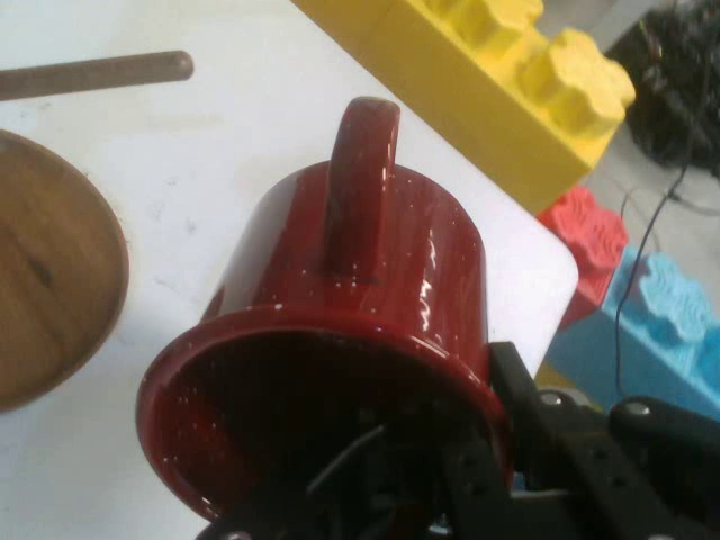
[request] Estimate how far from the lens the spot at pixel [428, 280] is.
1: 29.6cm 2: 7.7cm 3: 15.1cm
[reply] 3
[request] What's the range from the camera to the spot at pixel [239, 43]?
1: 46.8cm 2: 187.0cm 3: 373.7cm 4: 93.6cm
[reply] 1
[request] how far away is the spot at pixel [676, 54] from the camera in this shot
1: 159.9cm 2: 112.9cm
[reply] 1
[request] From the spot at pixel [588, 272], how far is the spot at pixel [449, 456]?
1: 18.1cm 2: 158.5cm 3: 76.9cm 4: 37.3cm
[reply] 3
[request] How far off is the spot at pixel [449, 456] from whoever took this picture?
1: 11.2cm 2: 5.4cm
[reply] 1
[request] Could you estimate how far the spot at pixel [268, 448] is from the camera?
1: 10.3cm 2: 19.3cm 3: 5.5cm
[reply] 2
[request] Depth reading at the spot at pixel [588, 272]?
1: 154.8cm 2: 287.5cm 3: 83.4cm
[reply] 3
